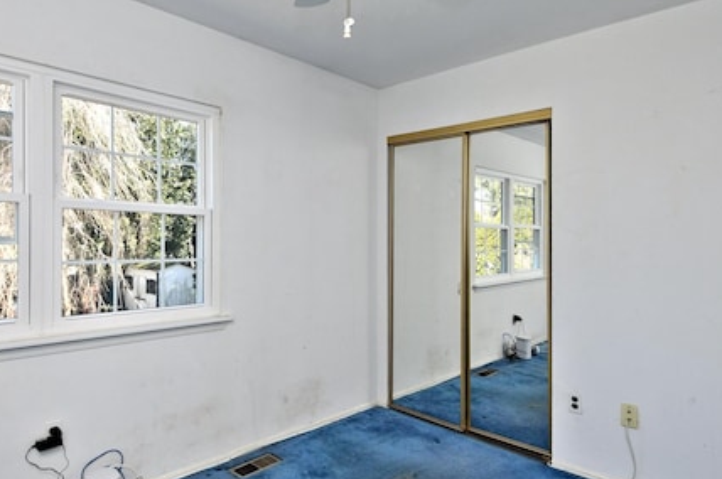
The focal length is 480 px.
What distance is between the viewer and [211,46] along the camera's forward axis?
2824mm

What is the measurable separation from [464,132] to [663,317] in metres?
1.64

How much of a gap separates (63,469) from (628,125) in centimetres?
344

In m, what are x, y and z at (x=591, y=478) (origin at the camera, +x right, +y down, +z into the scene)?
(1.29, 1.37, 2.88)

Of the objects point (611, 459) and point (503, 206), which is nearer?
point (611, 459)

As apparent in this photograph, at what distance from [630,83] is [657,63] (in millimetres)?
145

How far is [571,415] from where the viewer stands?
299cm

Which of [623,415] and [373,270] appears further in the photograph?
[373,270]

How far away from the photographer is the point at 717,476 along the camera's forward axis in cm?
256

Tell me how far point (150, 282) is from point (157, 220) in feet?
1.17

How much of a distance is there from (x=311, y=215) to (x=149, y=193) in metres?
1.17

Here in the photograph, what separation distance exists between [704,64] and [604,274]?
1.16 metres

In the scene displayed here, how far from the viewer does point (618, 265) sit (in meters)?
2.87

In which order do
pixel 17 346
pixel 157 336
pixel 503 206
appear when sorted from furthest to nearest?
1. pixel 503 206
2. pixel 157 336
3. pixel 17 346

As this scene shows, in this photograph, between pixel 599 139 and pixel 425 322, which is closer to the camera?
pixel 599 139

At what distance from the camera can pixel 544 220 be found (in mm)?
3213

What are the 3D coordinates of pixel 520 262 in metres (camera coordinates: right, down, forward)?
(1.07, 0.16, 3.42)

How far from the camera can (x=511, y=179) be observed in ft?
11.1

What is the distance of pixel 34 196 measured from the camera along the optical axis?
2113 millimetres

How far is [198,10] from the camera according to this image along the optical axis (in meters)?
2.59

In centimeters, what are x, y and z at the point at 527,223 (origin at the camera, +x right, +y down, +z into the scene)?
(108, -10, 335)

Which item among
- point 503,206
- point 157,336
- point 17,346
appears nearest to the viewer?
point 17,346

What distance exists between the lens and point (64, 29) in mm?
2209
